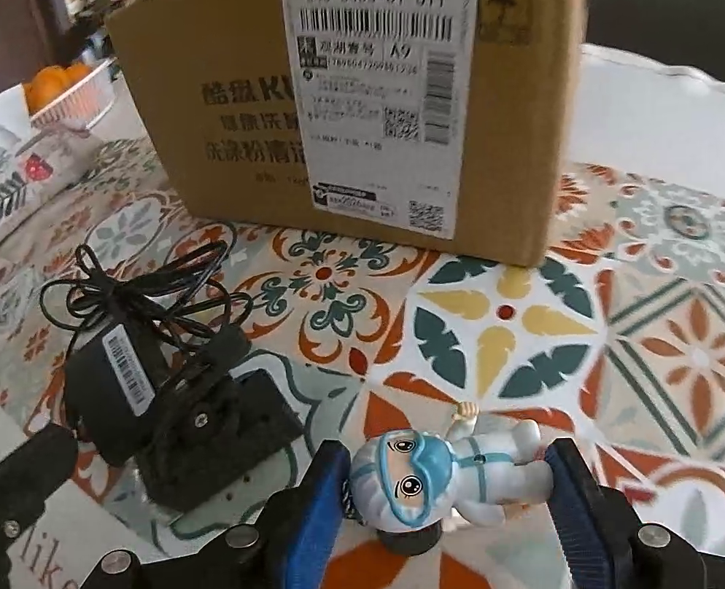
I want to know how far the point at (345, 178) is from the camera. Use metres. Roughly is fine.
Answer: 0.21 m
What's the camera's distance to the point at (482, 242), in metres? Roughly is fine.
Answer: 0.21 m
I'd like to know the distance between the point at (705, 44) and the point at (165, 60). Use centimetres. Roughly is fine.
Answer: 70 cm
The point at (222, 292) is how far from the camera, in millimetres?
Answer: 236 mm
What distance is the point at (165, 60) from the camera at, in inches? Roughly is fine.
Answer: 8 in
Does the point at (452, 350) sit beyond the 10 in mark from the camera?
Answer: no
